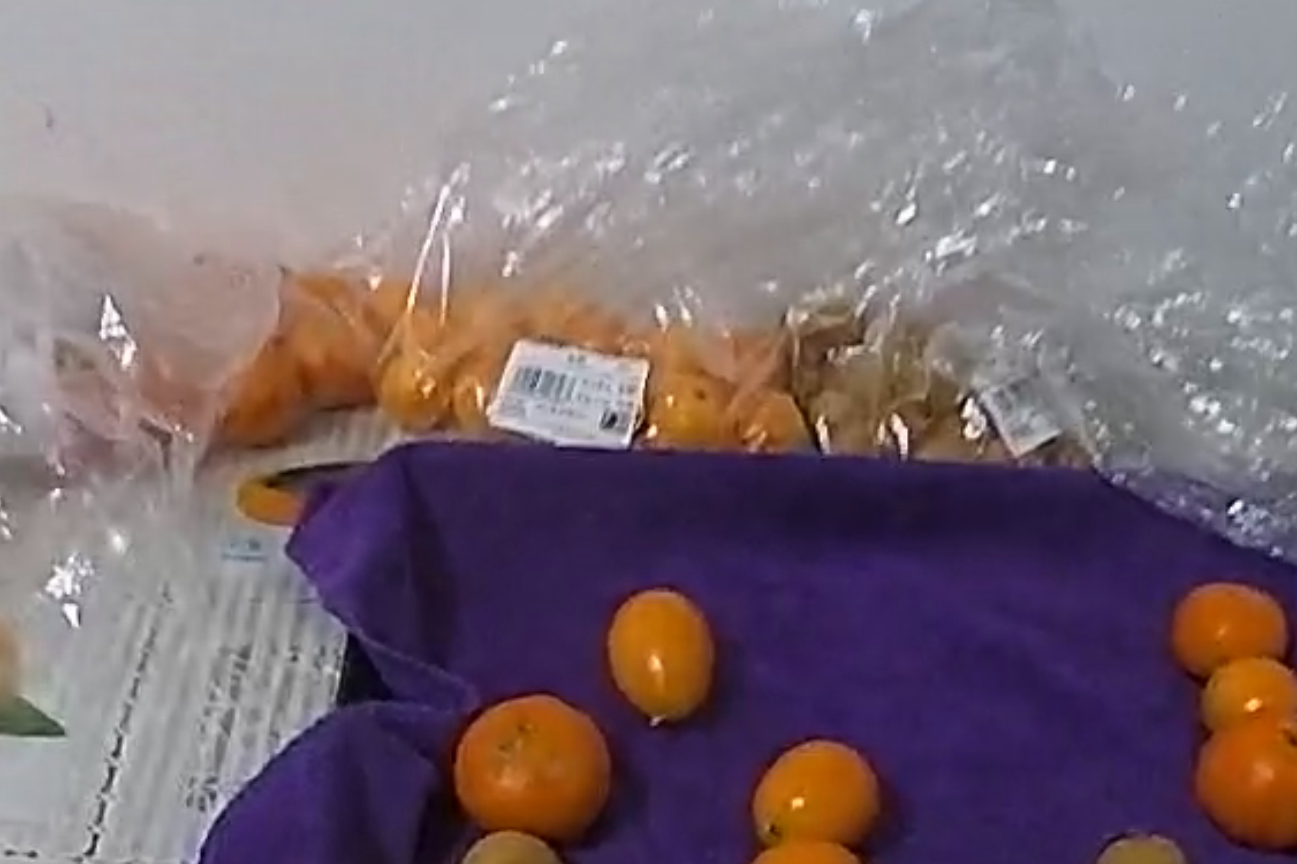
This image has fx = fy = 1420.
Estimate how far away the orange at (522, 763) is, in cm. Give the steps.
Physical size ≈ 4.1 cm
Edge pixels: (455, 751), (609, 779)
Apparent size = √((609 − 455)² + (779 − 751)²) = 157 px
Distance = focal length × physical size / apparent size = 1420 × 4.1 / 157 = 37.1 cm
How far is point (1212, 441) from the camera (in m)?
0.510
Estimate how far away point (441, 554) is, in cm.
46.7
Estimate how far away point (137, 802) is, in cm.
37.9
